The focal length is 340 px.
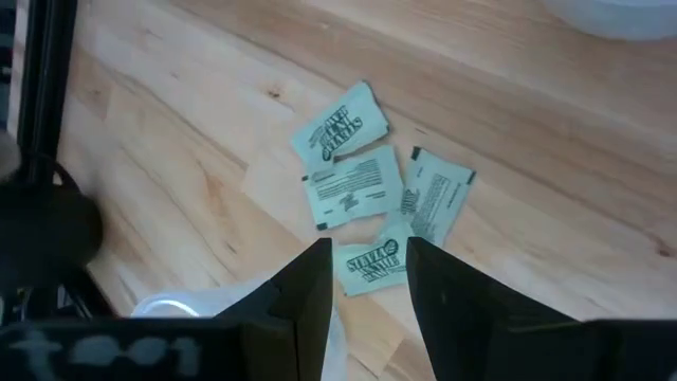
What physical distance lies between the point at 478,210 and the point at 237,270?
7.05 inches

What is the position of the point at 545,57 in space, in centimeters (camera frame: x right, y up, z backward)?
(8.7, 5.8, -14.4)

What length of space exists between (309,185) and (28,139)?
448 millimetres

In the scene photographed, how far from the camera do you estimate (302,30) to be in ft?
0.697

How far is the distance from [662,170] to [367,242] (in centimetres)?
13.1

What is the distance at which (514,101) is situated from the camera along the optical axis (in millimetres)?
151

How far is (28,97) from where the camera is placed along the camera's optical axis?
0.426 metres

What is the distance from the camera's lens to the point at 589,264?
5.49 inches

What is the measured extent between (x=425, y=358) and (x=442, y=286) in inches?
4.91

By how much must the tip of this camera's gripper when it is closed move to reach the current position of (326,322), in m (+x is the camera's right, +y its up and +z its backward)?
(-0.014, -0.013, 0.022)

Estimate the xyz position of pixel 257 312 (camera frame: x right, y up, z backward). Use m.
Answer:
(-0.015, -0.021, -0.061)

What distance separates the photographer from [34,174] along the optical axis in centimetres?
41.4

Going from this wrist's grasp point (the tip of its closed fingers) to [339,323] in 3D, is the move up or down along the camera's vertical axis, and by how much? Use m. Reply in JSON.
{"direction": "down", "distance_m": 0.059}

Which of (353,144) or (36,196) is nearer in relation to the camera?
(353,144)

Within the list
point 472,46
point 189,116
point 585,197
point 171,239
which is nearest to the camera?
point 585,197

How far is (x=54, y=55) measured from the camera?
0.394 meters

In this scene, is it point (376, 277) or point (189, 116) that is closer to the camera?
point (376, 277)

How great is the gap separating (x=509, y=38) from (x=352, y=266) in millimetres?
139

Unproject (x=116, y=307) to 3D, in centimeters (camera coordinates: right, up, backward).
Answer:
(-24.4, -12.3, -36.9)

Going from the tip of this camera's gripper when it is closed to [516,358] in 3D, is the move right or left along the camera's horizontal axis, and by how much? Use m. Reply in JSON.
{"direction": "right", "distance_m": 0.017}

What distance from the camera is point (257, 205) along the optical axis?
0.793 feet

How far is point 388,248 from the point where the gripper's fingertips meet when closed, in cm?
7.9

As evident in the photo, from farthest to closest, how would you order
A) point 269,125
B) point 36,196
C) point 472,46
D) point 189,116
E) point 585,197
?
point 36,196 → point 189,116 → point 269,125 → point 472,46 → point 585,197

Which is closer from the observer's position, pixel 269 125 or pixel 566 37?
pixel 566 37

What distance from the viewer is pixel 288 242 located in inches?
8.99

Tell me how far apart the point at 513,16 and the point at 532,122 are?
0.048 m

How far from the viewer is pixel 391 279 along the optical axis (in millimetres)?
188
